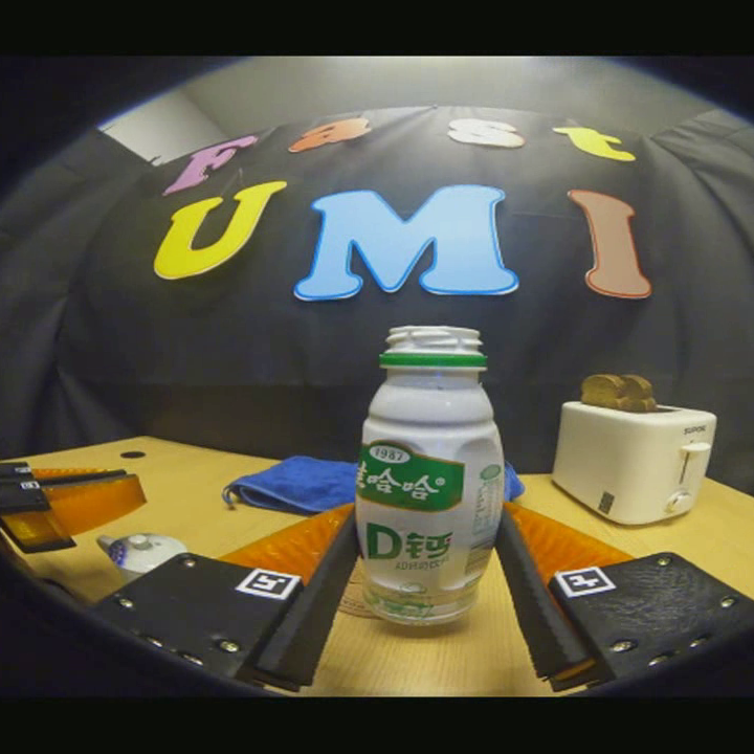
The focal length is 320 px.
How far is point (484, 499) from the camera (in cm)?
10.9
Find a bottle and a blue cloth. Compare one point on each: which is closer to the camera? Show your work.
Bottle: at (429, 462), depth ≈ 10.1 cm
Blue cloth: at (304, 485), depth ≈ 33.5 cm
Compare the depths: 10.1 < 33.5
Closer to the camera: bottle
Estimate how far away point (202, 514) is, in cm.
28.7
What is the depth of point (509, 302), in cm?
44.7
